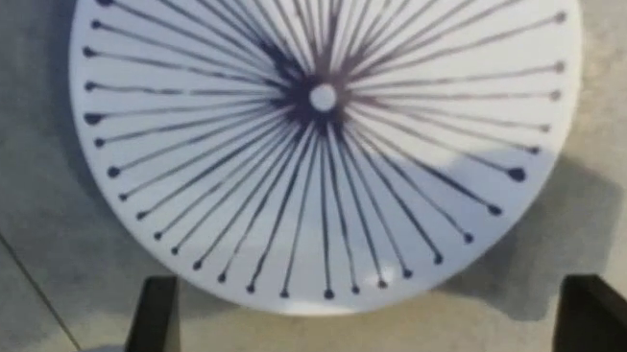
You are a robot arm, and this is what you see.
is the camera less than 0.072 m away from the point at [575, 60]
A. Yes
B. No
B.
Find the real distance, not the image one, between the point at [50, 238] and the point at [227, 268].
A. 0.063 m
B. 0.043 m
B.
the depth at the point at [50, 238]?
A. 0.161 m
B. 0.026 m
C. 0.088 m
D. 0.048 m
A.
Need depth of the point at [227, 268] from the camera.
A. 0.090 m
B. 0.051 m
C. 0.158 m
C.
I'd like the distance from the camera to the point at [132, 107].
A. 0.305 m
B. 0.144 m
B.
